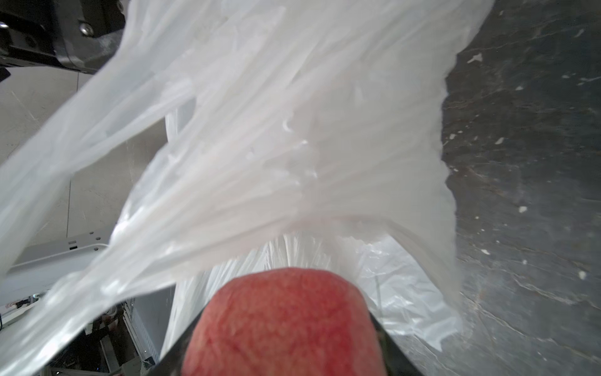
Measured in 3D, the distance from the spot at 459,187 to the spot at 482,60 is 11.8 centimeters.
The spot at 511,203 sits 19.8 centimeters from the camera.
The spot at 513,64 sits 19.6 centimeters from the camera.
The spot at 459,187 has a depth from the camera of 22.1 centimeters.
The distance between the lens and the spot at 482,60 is 20.8 centimeters.
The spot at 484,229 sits 21.0 centimeters from the camera.
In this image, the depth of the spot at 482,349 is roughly 21.3 centimeters.
